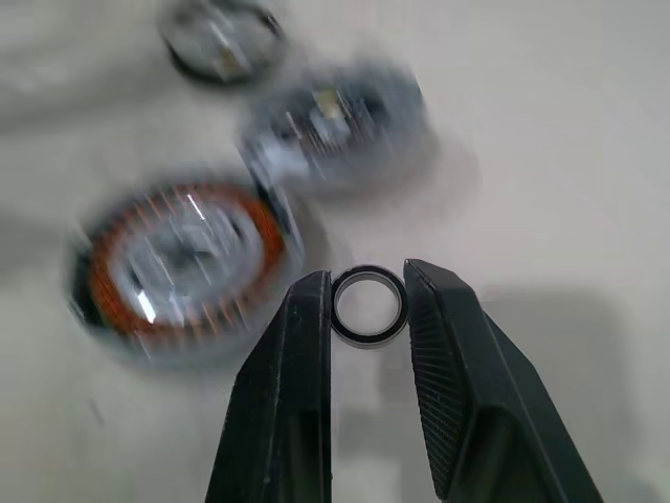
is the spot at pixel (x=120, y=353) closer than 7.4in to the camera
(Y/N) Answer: Y
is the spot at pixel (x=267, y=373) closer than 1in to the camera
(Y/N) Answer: N
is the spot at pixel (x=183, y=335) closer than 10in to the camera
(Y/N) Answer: Y
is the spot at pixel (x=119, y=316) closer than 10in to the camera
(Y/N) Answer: Y
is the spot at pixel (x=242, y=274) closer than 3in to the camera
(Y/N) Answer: N
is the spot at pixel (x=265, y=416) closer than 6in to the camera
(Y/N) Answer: Y
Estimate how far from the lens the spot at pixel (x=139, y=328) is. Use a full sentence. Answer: From the viewpoint of this photo, the spot at pixel (x=139, y=328) is 5.5in away.
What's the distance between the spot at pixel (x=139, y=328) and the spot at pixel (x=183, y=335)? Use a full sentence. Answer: The spot at pixel (x=139, y=328) and the spot at pixel (x=183, y=335) sit about 0.7in from each other.
